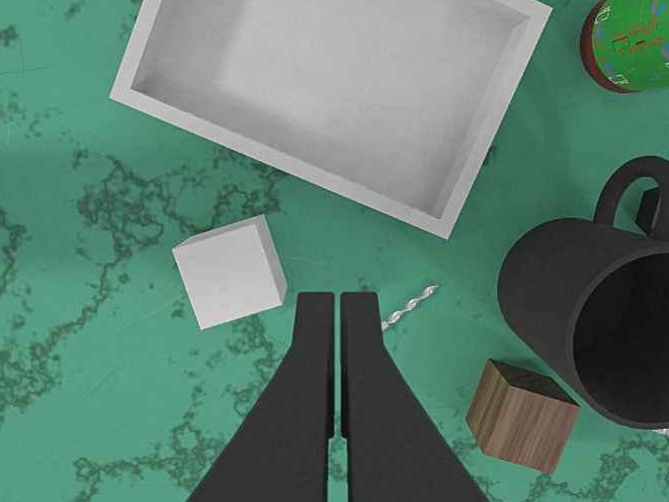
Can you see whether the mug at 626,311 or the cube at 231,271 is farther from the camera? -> The mug
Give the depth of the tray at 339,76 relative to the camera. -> 31 cm
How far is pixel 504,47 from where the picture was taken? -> 31 cm
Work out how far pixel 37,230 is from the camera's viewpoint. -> 32 cm
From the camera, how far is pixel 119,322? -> 33 cm
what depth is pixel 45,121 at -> 31 cm
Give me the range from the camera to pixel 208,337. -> 34 cm
